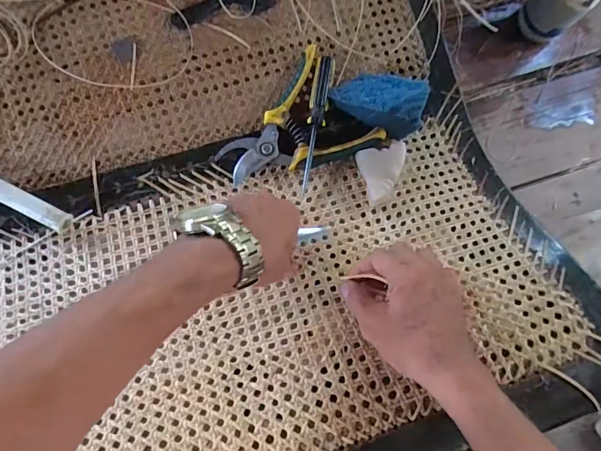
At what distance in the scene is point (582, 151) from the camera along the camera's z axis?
4.286ft

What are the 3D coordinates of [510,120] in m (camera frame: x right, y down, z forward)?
(0.682, -0.340, 1.344)

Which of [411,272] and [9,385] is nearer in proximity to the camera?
[9,385]

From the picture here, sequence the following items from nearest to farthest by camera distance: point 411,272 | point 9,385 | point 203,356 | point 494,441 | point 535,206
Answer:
point 9,385 < point 494,441 < point 411,272 < point 203,356 < point 535,206

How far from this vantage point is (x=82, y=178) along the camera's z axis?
46.7cm

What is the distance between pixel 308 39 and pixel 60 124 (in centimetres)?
30.4

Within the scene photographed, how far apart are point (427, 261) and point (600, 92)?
4.779 feet

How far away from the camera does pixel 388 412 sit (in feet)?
1.19

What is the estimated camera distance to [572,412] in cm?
39.1

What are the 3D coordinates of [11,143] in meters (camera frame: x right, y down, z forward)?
(-0.318, -0.090, 0.456)

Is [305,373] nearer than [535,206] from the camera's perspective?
Yes

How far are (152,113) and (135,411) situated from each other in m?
0.32

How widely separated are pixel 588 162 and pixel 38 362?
155.7cm

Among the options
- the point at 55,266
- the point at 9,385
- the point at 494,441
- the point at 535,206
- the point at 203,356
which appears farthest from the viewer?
the point at 535,206

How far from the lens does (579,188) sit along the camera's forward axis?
4.271ft

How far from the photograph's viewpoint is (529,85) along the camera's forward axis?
1.40 m

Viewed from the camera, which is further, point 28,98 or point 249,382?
point 28,98

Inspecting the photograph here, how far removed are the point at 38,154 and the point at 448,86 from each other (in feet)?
1.60

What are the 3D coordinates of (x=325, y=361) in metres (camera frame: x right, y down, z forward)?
(0.024, 0.127, 0.385)

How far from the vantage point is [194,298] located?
0.877 ft

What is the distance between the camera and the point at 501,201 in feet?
1.56

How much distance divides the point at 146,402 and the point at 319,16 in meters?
0.47

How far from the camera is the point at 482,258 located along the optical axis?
1.429 ft
